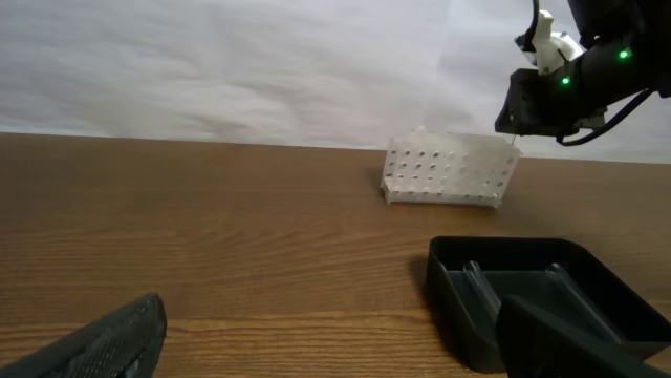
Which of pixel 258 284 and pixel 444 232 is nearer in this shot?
pixel 258 284

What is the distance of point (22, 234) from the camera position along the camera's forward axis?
1.187 ft

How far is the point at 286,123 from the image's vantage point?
0.618 meters

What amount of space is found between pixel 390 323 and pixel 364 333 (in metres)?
0.028

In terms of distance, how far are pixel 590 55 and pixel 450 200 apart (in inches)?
9.78

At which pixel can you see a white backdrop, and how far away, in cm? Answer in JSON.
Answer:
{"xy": [210, 63], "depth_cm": 55.1}

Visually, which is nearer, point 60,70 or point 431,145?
point 431,145

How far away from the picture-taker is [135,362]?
86 millimetres

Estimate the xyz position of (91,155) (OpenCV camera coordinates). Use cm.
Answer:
(-37.1, -5.4, 52.6)

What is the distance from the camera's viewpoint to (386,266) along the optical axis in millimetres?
382

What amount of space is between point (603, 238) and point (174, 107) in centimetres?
69.7

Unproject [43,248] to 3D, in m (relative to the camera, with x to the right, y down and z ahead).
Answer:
(-0.296, 0.060, 0.348)

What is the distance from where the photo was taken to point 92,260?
1.115ft

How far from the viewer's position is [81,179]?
46.7cm

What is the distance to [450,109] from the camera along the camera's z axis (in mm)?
642

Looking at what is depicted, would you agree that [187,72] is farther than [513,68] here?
No

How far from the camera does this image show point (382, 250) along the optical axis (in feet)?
1.328

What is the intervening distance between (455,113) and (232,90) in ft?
1.357
